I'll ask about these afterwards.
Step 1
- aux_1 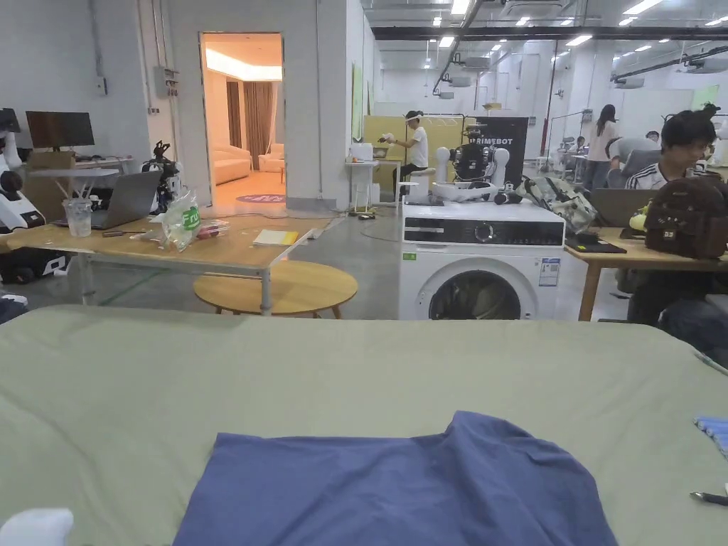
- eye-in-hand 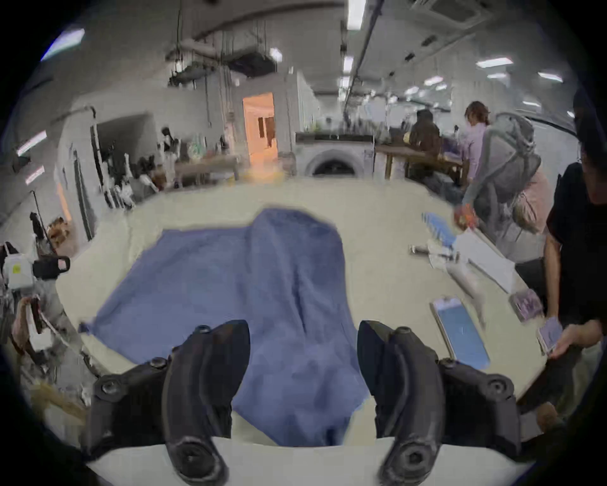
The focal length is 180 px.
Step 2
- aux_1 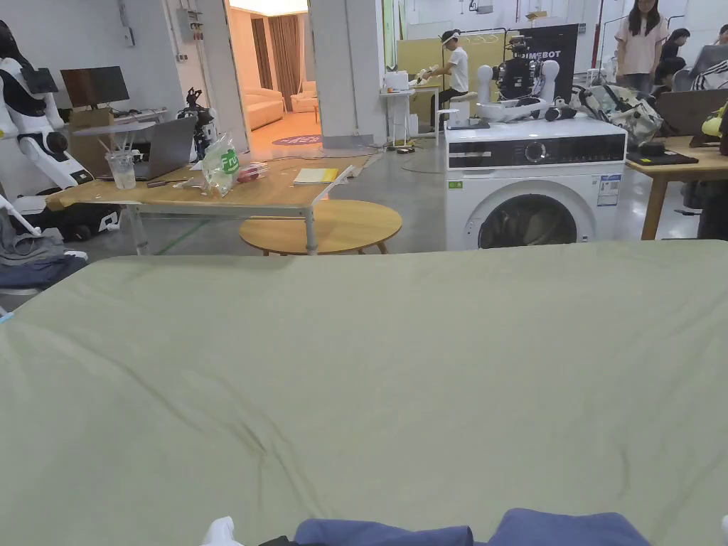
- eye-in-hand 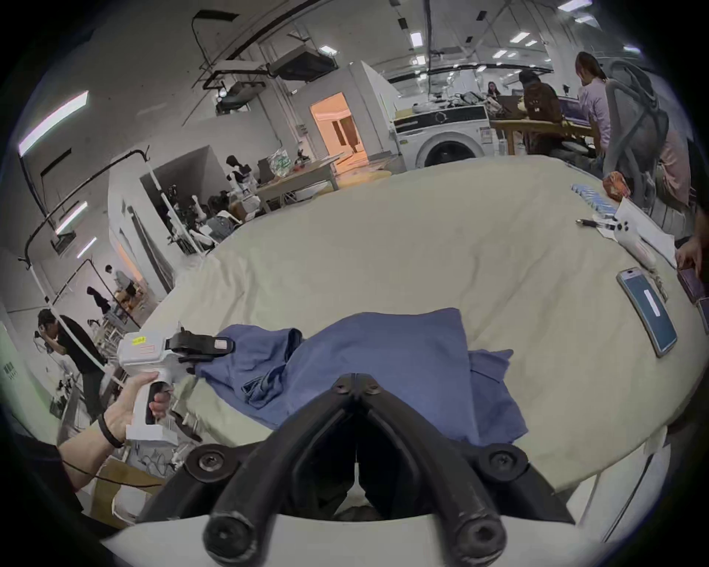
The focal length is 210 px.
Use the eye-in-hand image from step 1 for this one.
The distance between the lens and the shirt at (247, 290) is 317 mm.
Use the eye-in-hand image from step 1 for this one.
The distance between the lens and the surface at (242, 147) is 5555 mm.
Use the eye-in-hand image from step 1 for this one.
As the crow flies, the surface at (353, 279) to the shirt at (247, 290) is 205 mm.
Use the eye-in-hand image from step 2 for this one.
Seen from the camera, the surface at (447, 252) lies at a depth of 332 mm.
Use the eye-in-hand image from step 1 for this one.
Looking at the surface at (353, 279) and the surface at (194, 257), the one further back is the surface at (194, 257).
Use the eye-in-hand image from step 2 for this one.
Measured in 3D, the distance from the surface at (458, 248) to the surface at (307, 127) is 6691 mm.
